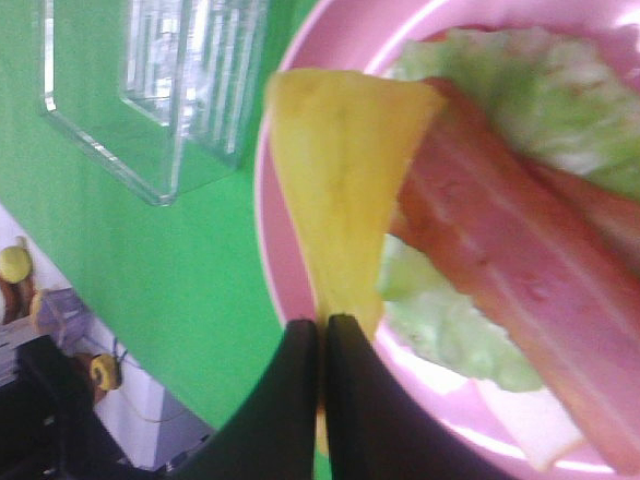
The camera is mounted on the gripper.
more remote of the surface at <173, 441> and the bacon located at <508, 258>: the surface at <173, 441>
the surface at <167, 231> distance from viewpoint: 36 cm
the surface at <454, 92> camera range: 17 cm
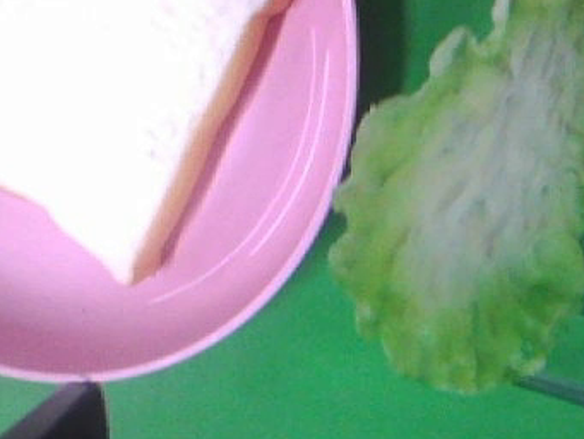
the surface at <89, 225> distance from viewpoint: 28 cm
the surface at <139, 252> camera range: 27 cm
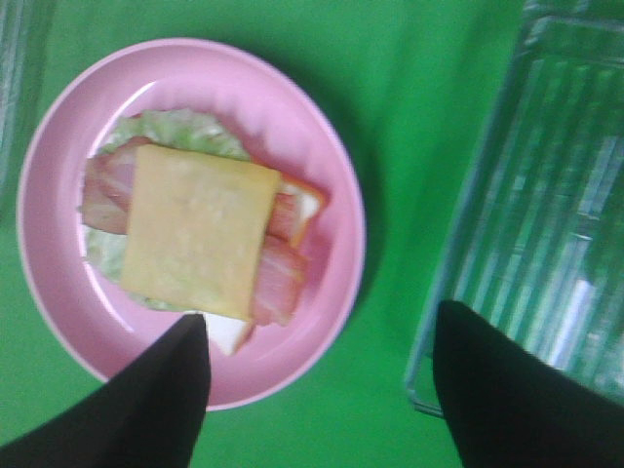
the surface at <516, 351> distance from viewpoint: 9 cm
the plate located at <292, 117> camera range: 27 cm
